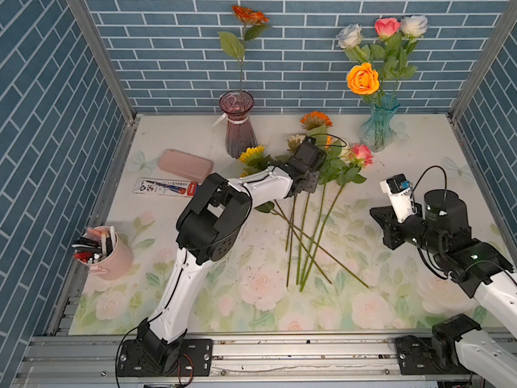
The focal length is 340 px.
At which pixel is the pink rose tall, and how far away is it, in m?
(391, 55), 0.970 m
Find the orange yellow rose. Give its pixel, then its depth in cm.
(362, 79), 82.7 cm
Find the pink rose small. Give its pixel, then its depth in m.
(361, 155), 1.066 m
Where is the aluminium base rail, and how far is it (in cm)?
(252, 377), 73.3 cm
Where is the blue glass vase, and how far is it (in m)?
(377, 132), 1.083 m
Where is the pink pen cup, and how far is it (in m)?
(109, 254), 0.789 m
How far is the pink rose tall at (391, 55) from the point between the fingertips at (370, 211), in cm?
45.7
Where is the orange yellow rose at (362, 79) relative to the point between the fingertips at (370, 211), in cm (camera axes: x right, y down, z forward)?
-1.2, -31.3, 3.1
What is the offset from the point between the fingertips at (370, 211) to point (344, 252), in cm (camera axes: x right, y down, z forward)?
-3.8, 13.4, 11.9
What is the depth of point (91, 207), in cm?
103.8
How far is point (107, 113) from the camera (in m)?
1.129
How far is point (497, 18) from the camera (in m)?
0.994
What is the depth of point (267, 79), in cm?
115.0
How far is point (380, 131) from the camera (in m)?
1.074
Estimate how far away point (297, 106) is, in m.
1.251
